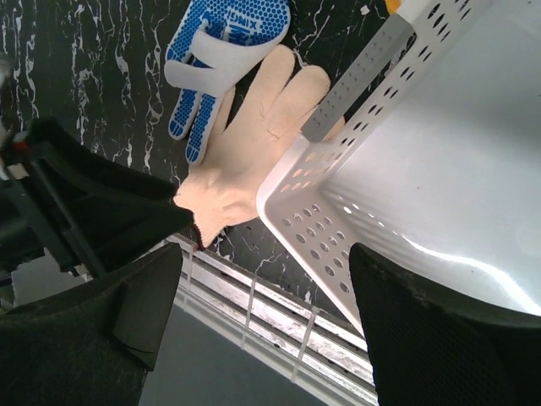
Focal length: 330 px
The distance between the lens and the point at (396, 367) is 9.6 centimeters.
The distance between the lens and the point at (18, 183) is 19.7 centimeters.
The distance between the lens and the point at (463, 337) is 6.3 centimeters.
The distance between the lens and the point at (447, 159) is 23.7 centimeters.
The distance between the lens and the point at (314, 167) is 24.1 centimeters.
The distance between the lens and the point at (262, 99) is 30.6 centimeters.
